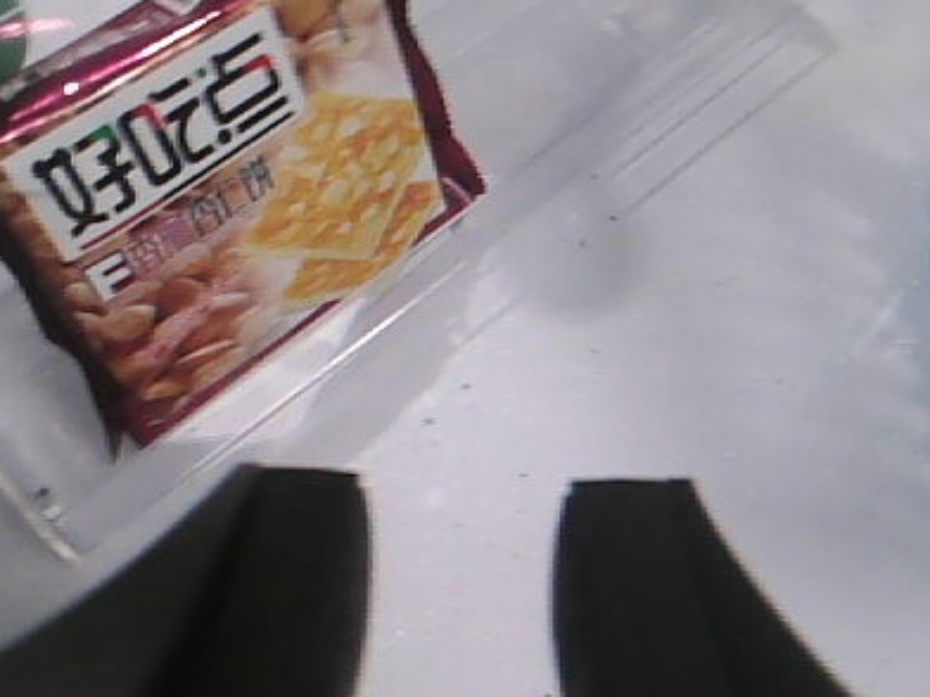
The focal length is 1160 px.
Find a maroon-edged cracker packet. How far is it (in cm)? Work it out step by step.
Position in the image: (236, 152)
Edge pixels: (29, 295), (406, 20)
Size in pixels = √((406 − 29)² + (295 − 20)²) = 467 px
True size ≈ 13.6 cm
Distance = focal length × true size / size in pixels = 1160 × 13.6 / 467 = 33.8 cm
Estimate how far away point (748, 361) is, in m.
0.40
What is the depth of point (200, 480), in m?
0.38
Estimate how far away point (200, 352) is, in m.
0.35
